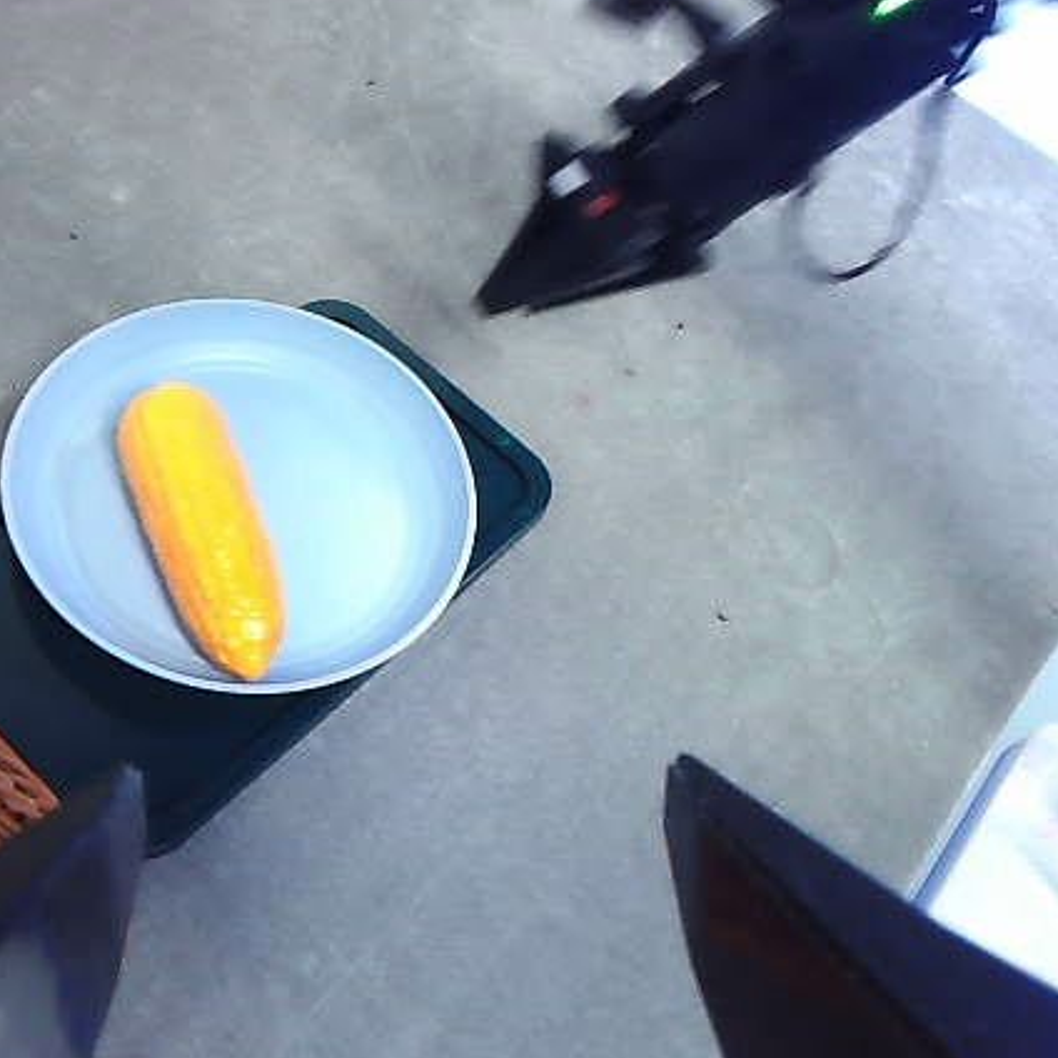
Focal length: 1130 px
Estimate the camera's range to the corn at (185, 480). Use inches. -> 18.7in
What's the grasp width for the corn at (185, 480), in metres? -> 0.046m
